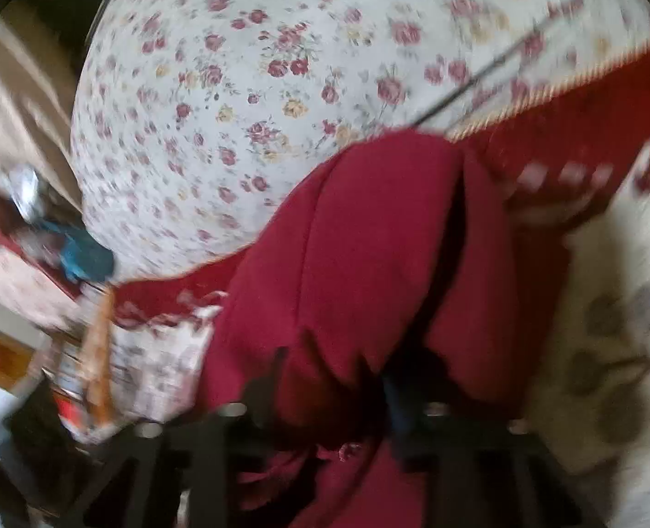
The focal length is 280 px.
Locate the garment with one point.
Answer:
[372, 257]

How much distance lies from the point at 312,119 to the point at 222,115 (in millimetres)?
129

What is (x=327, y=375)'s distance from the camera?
0.09 meters

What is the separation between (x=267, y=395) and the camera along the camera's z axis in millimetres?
83

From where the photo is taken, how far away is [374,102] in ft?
0.77

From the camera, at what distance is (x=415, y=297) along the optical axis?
0.325ft

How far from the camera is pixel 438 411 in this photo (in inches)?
2.66

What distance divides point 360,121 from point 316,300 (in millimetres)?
213

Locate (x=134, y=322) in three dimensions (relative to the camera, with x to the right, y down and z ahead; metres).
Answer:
(-0.450, 0.131, 0.547)

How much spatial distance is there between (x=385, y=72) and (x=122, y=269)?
89.9 cm

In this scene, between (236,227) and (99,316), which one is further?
(99,316)

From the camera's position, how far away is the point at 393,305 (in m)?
0.10

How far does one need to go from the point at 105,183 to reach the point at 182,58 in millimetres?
423

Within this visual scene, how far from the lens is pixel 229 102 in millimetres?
294

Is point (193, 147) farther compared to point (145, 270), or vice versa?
point (145, 270)

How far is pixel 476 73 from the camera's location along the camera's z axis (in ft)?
0.58

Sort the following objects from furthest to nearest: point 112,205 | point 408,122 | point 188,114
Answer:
point 112,205, point 188,114, point 408,122

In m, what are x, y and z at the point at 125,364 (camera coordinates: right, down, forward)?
(-0.460, 0.222, 0.501)
